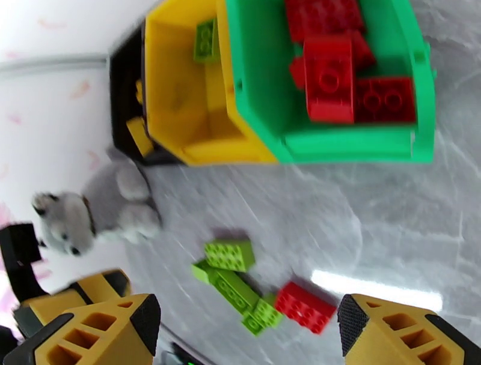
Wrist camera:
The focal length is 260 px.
Looking at the gripper, you'd find the red lego at [303, 307] off to the right in this shot.
In the camera's frame, moving the red lego at [303, 307] to where the small green brick at [232, 255] is takes 7.4 cm to the left, 4.5 cm up and 4.8 cm forward.
